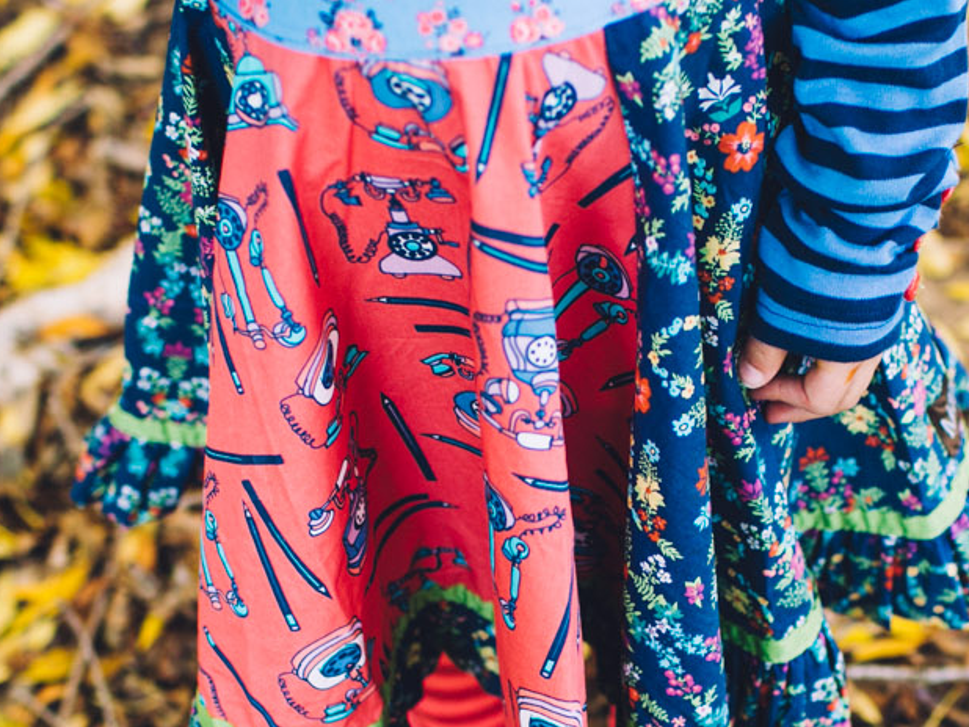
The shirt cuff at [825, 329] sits 59cm from the camera.
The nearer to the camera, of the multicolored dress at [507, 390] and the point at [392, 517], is the multicolored dress at [507, 390].
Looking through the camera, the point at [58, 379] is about 118cm away.
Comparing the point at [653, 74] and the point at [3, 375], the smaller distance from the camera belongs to the point at [653, 74].
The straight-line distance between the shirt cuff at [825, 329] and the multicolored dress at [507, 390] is 13cm.
